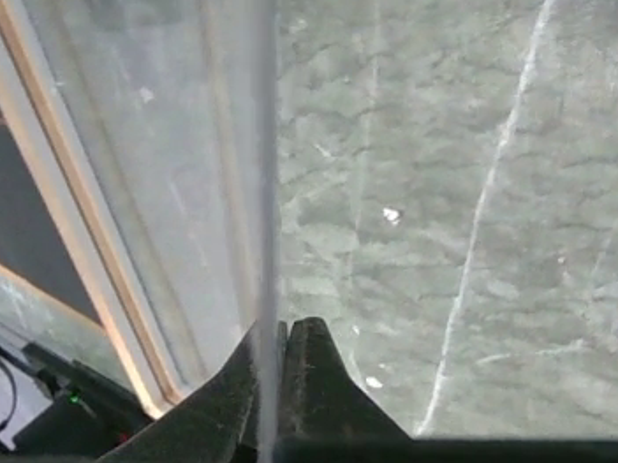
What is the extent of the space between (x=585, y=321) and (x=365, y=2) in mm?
104

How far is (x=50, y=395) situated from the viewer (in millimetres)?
656

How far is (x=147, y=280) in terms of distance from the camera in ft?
1.31

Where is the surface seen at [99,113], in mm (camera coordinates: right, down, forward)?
(-88, -50, 324)

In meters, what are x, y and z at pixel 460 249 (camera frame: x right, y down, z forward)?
(0.045, 0.005, 0.225)

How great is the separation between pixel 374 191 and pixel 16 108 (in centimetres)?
18.6

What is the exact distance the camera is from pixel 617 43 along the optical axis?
0.16 meters

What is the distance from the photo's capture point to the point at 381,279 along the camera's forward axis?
261 mm

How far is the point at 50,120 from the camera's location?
34.3cm

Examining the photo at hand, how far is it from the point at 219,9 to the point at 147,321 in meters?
0.23

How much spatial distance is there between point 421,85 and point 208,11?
0.256 feet

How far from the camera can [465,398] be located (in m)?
0.27

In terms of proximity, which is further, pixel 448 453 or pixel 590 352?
pixel 590 352

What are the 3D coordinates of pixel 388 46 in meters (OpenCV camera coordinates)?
(0.021, -0.048, 0.197)

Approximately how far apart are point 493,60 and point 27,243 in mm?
391

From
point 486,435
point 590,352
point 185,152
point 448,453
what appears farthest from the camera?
point 185,152

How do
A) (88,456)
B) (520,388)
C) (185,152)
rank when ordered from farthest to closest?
(88,456), (185,152), (520,388)

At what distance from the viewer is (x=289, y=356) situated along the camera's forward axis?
11.6cm

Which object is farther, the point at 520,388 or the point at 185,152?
the point at 185,152

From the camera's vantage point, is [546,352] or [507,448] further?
[546,352]

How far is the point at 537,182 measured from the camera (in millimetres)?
191

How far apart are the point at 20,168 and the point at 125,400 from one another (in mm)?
220

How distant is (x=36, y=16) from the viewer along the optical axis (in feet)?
1.03
